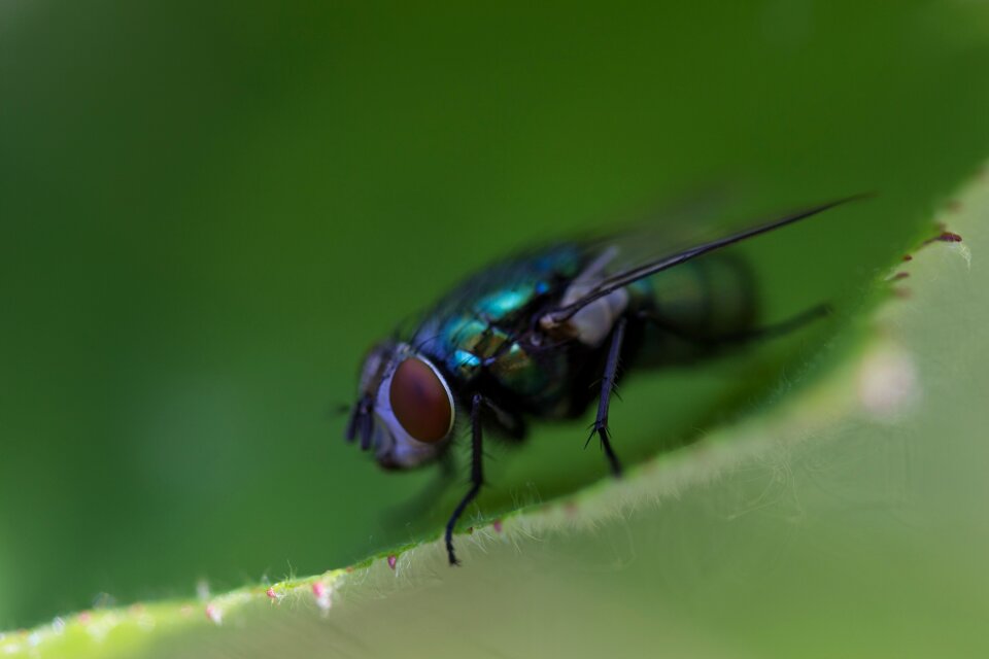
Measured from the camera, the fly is 0.029 meters away.
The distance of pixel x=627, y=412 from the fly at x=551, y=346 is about 0.003 meters.
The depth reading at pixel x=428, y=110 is 0.032 meters.
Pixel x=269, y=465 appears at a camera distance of 0.031 meters.
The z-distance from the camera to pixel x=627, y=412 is 0.031 meters.
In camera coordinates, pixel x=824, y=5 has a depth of 0.029 meters.
